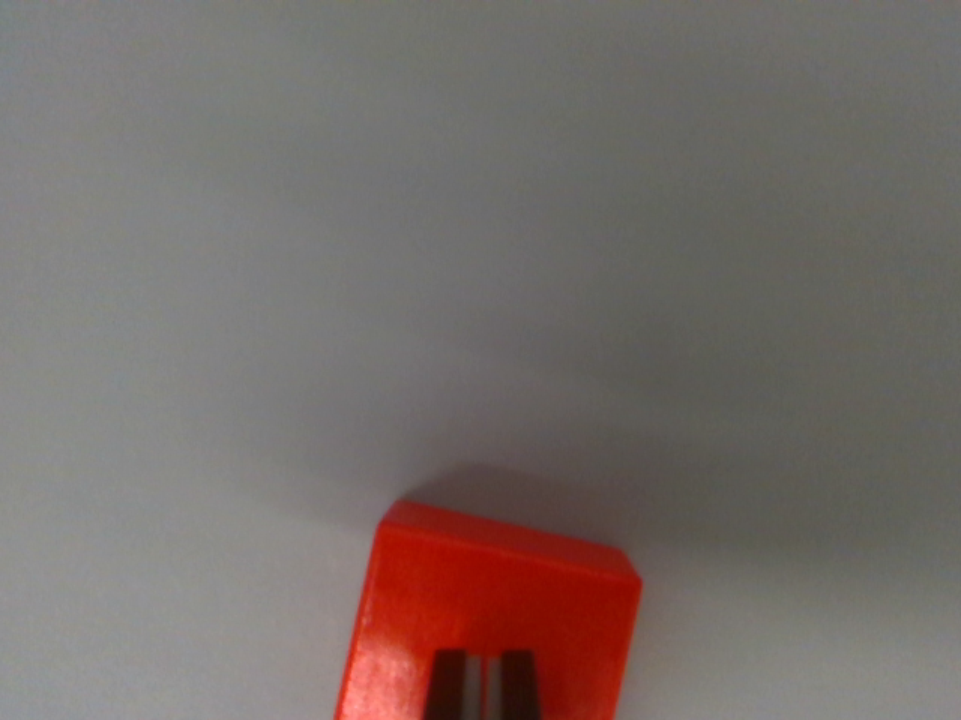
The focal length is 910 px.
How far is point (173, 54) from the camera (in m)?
0.165
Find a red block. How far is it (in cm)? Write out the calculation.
Position in the image: (482, 585)
Opposite edges: (359, 607), (624, 666)
Apparent size = √((624 − 359)² + (666 − 607)²) = 271 px
Real size ≈ 4.3 cm
Distance = focal length × real size / apparent size = 910 × 4.3 / 271 = 14.4 cm
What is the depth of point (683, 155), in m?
0.164
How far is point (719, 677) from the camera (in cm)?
16.7
